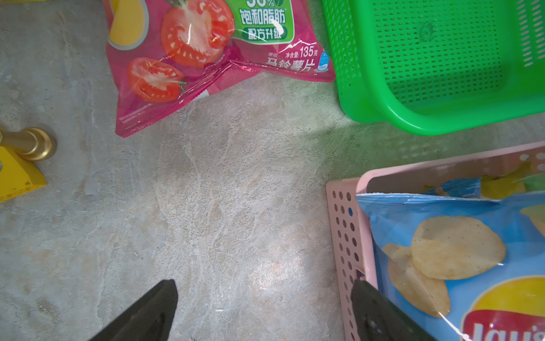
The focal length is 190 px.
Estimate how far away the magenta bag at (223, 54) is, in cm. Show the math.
True span ≈ 16.6 cm
Endpoints: (111, 68), (319, 44)
Span in the image = √((319 − 111)² + (68 − 44)²) = 209 px
Depth = focal length × true span / span in the image = 190 × 16.6 / 209 = 15.1 cm
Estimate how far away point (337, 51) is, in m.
0.226
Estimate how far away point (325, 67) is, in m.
0.176
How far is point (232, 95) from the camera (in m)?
0.225
